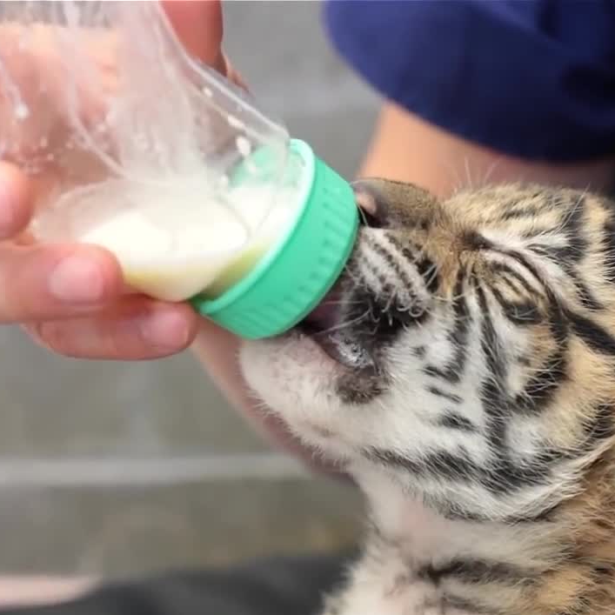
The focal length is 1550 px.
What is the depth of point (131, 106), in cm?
36.5
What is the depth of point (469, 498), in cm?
37.9
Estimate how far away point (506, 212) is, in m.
0.402
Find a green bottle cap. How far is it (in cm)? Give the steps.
Location: (289, 253)
Endpoints: (244, 337), (329, 166)
Apparent size = sqrt((329 - 244)^2 + (337 - 166)^2) = 191 px
Actual size: about 4.2 cm
Distance from the camera = focal length * actual size / apparent size = 1550 * 4.2 / 191 = 34.1 cm
